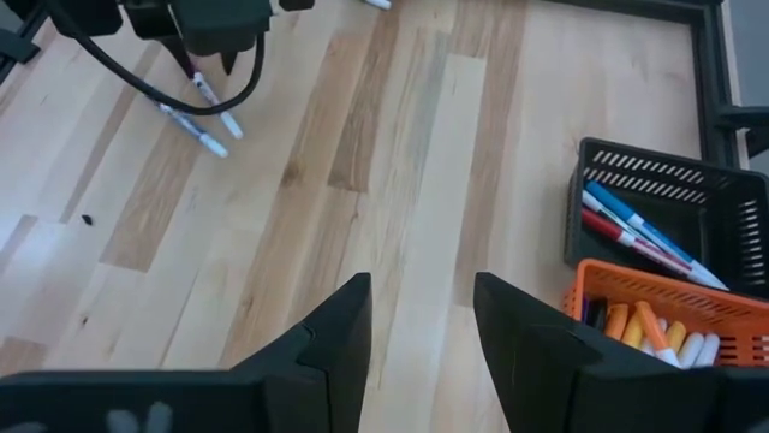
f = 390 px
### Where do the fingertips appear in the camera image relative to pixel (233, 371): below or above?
In the camera image, the fingertips are above pixel (233, 371).

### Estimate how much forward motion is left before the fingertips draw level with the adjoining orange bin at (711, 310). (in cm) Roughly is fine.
The adjoining orange bin at (711, 310): 16 cm.

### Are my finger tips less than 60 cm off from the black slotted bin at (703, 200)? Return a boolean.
True

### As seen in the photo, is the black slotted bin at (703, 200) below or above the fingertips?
In the photo, the black slotted bin at (703, 200) is above the fingertips.

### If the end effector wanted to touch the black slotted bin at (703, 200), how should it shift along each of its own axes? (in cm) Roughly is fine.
Measured from the fingertips in the end effector's frame, the black slotted bin at (703, 200) lies 28 cm to the right, 5 cm down and 24 cm forward.

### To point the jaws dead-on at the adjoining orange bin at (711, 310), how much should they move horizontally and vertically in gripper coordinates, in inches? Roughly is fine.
It's 10 in to the right and 5 in down in the gripper's frame.

